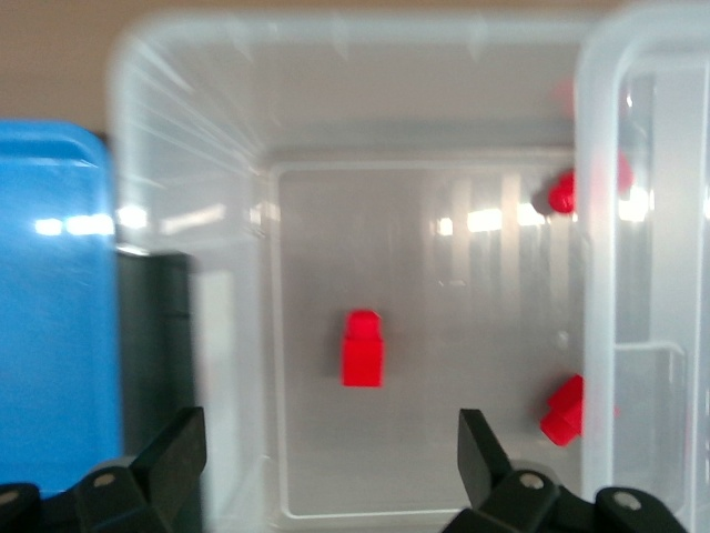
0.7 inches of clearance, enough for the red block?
no
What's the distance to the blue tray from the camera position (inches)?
about 14.1 inches
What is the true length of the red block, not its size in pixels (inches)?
about 2.4 inches
